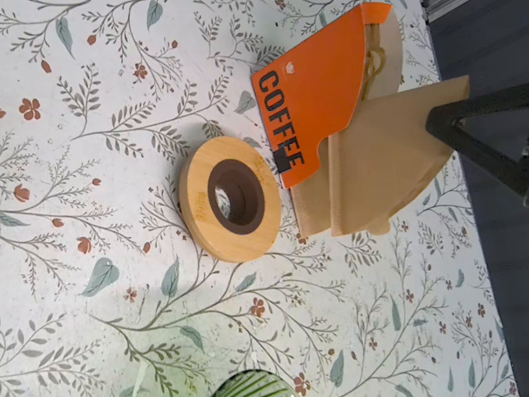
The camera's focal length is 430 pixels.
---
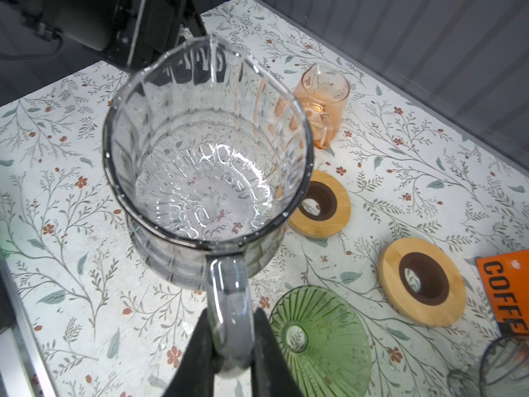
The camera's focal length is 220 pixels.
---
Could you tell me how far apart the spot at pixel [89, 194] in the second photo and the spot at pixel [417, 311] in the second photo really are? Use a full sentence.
The spot at pixel [89, 194] in the second photo and the spot at pixel [417, 311] in the second photo sit about 470 mm from each other.

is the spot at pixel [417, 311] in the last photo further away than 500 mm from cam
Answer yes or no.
no

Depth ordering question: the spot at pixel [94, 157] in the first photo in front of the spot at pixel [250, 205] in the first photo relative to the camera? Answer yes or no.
yes

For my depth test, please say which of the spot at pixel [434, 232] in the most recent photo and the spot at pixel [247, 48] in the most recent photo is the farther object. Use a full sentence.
Measured from the camera, the farther of the spot at pixel [434, 232] in the most recent photo and the spot at pixel [247, 48] in the most recent photo is the spot at pixel [247, 48] in the most recent photo.

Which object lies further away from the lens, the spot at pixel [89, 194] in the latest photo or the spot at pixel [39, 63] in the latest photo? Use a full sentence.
When the spot at pixel [89, 194] in the latest photo and the spot at pixel [39, 63] in the latest photo are compared by camera distance, the farther is the spot at pixel [39, 63] in the latest photo.

